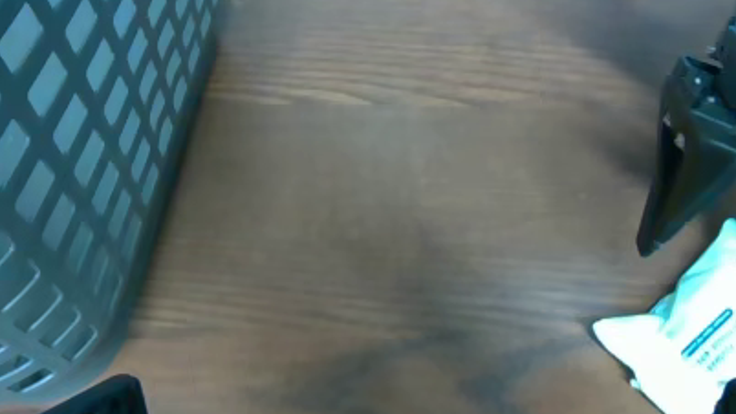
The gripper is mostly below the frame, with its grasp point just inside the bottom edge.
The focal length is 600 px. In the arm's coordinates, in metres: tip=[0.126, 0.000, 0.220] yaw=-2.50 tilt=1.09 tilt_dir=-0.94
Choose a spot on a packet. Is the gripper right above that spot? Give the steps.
Packet: pixel (727, 328)
Where the gripper would land: below the image
Offset right in the image: about 0.173 m
Offset up in the image: about 0.108 m
Image right, in the arm's axes = (cos(yaw), sin(yaw)) = (cos(-2.50), sin(-2.50)) = (-0.801, -0.598)
Image up, in the arm's axes = (-sin(yaw), cos(yaw)) = (0.598, -0.801)
Move = offset right * image right + offset up * image up = 0.173 * (-0.801, -0.598) + 0.108 * (0.598, -0.801) = (-0.074, -0.190) m
Target = tip + move = (0.126, 0.000) + (-0.074, -0.190) = (0.052, -0.190) m
Distance to move = sqrt((-0.074)^2 + (-0.190)^2) = 0.204 m
Lined up (within 0.02 m)? 0.204 >= 0.02, so no
